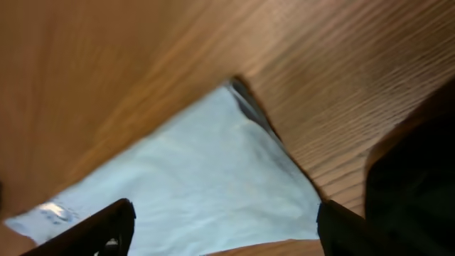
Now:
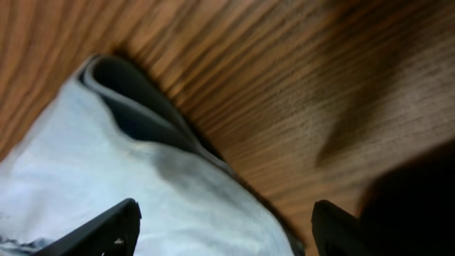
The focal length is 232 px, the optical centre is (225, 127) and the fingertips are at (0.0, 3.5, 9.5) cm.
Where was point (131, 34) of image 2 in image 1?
[246, 70]
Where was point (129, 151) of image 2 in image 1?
[238, 127]
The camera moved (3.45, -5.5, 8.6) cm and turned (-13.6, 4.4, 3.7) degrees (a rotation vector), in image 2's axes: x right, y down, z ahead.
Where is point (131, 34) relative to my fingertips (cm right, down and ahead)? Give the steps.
Match in image 1: (246, 70)
Lens distortion: small
Corrected for the turn = (246, 70) rotated by (13.6, -4.4, -3.7) degrees = (223, 6)
Disparity in x = 223 − 131 = 92 px
Pixels from centre = 223 − 225 = -2 px
Depth = (focal length × move right − pixels from centre × move ahead) ÷ disparity = (232 × 3.45 − (-2) × 8.6) ÷ 92 = (800.4 − (-17.2)) ÷ 92 = 817.6 ÷ 92 = 8.9 cm
Right of the camera = (x − centre x) × depth ÷ focal length = (131 − 225) × 8.9 ÷ 232 = -3.6 cm
Down from the camera = (y − centre y) × depth ÷ focal length = (34 − 127) × 8.9 ÷ 232 = -3.6 cm
Offset = (right, down, depth) − fingertips = (-3.6, -3.6, 8.9) − (0.0, 3.5, 9.5) = (-3.6, -7.1, -0.6) cm
Between the fingers? no
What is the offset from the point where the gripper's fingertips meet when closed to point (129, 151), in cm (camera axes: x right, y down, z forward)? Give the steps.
Match in image 1: (238, 127)
Lens distortion: small
Corrected for the turn = (238, 127) rotated by (13.6, -4.4, -3.7) degrees = (218, 71)
Disparity in x = 218 − 129 = 89 px
Pixels from centre = 218 − 225 = -7 px
Depth = (focal length × move right − pixels from centre × move ahead) ÷ disparity = (232 × 3.45 − (-7) × 8.6) ÷ 89 = (800.4 − (-60.2)) ÷ 89 = 860.6 ÷ 89 = 9.7 cm
Right of the camera = (x − centre x) × depth ÷ focal length = (129 − 225) × 9.7 ÷ 232 = -4.0 cm
Down from the camera = (y − centre y) × depth ÷ focal length = (151 − 127) × 9.7 ÷ 232 = 1.0 cm
Offset = (right, down, depth) − fingertips = (-4.0, 1.0, 9.7) − (0.0, 3.5, 9.5) = (-4.0, -2.5, 0.2) cm
Between the fingers? no
